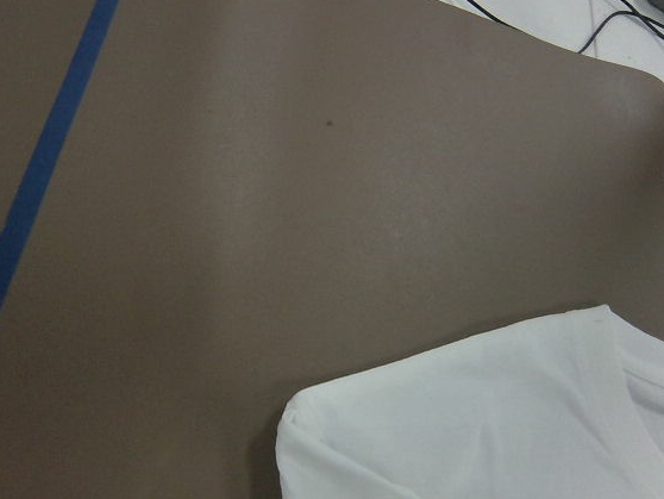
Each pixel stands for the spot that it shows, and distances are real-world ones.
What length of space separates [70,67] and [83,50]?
0.012 metres

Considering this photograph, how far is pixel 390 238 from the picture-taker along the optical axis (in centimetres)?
27.3

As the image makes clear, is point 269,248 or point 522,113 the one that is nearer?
point 269,248

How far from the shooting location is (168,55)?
0.270 m

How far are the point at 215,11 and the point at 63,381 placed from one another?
7.82 inches

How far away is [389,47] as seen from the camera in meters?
0.322

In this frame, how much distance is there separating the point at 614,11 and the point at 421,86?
404mm

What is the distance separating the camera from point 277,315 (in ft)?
0.782

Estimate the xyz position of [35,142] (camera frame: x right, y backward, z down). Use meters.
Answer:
(-0.126, -0.232, -0.045)

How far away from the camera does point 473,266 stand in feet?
0.928

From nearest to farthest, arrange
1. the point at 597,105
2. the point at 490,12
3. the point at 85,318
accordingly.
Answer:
the point at 85,318
the point at 597,105
the point at 490,12

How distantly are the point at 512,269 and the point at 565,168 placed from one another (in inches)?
3.33

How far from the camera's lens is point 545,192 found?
0.319 m

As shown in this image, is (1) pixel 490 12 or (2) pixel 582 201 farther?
(1) pixel 490 12

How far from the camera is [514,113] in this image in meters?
0.335

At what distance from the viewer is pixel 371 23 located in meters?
0.325

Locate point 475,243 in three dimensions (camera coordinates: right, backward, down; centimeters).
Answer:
(7.4, -28.9, -0.3)

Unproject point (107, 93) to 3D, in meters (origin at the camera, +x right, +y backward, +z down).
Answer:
(-0.103, -0.251, -0.071)

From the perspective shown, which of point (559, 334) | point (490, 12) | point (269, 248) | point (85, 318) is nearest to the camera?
point (85, 318)

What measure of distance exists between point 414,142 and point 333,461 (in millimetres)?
170

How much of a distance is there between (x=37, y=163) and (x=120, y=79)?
5.7 centimetres

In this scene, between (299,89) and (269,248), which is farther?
(299,89)

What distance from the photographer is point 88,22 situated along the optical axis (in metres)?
0.263
